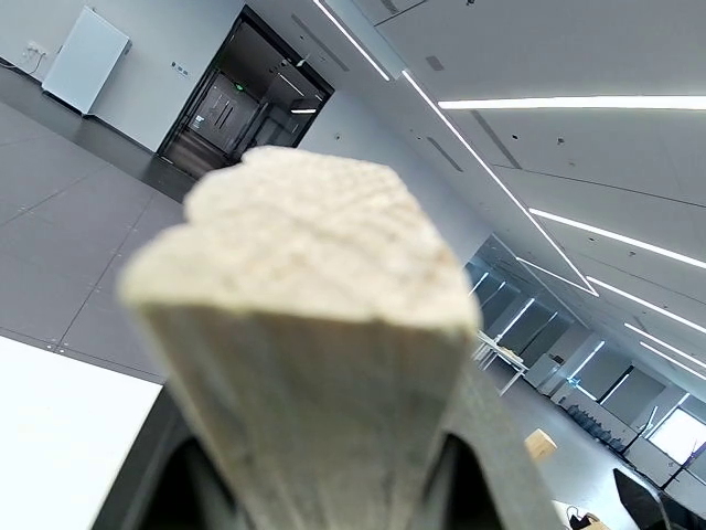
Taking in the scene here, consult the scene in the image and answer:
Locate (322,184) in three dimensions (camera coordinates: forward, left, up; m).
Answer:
(0.063, 0.005, 0.018)

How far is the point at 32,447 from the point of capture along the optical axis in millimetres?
272

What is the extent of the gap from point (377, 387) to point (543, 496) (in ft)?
0.10

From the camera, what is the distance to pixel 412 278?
0.171 feet

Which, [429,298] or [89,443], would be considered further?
[89,443]

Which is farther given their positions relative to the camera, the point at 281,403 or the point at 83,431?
the point at 83,431

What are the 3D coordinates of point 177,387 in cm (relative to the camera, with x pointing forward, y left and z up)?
(4.9, 2.5, -1.6)

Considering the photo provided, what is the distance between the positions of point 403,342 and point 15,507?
0.34 metres

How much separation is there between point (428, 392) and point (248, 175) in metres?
0.05

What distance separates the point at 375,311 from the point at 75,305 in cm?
176.6

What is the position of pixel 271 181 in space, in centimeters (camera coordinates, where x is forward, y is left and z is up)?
(6.1, 1.4, 1.8)

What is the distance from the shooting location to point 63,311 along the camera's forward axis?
1.32 meters

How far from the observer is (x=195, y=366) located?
4.8 centimetres

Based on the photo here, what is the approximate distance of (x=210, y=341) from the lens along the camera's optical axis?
0.155ft

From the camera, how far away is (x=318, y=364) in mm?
49

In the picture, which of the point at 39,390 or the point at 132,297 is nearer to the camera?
the point at 132,297

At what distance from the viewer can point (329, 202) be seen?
2.36 inches

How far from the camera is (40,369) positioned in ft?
1.10

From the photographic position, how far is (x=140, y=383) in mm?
401

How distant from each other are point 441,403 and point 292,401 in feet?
0.08

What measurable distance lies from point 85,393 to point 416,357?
0.42m
